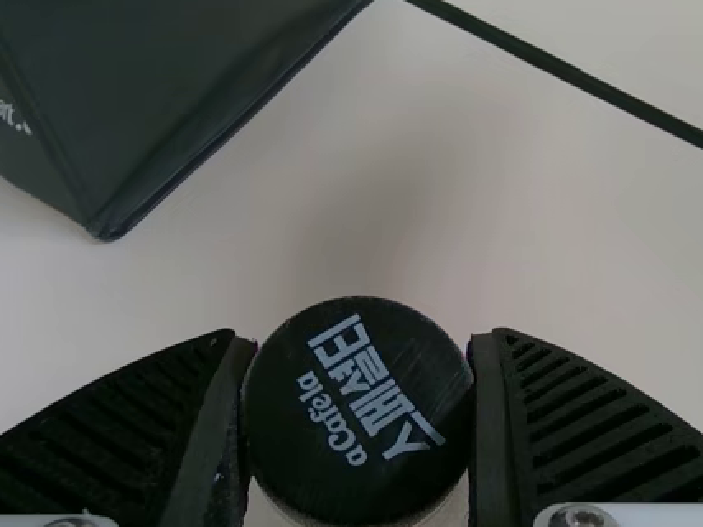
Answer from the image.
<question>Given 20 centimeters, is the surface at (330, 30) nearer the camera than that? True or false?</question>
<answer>false</answer>
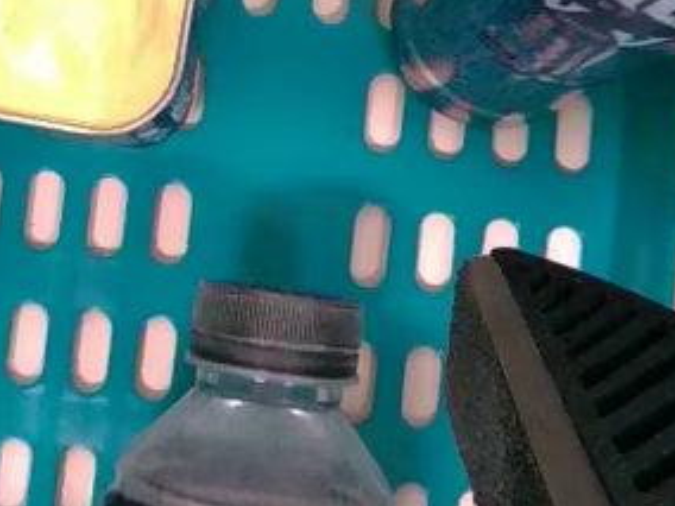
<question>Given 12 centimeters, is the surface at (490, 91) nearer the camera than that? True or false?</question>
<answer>false</answer>
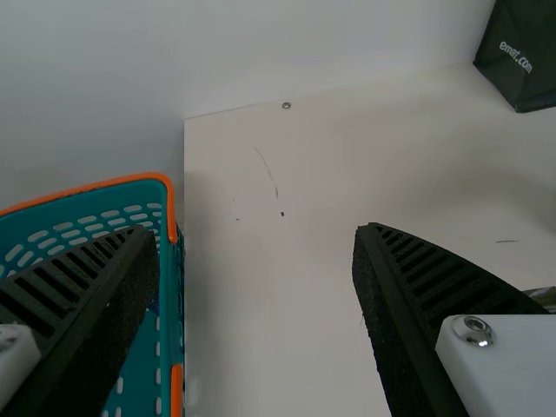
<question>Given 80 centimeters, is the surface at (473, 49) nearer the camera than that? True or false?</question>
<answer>true</answer>
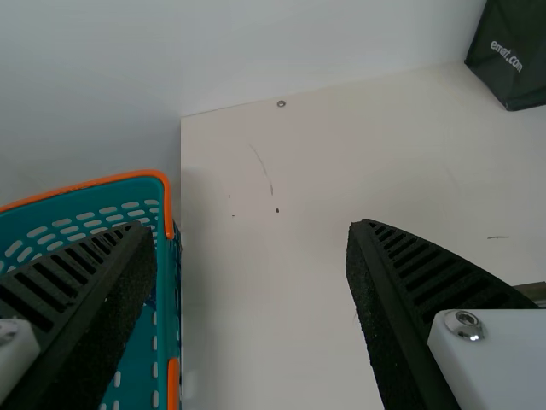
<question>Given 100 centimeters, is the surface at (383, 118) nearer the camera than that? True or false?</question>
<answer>true</answer>
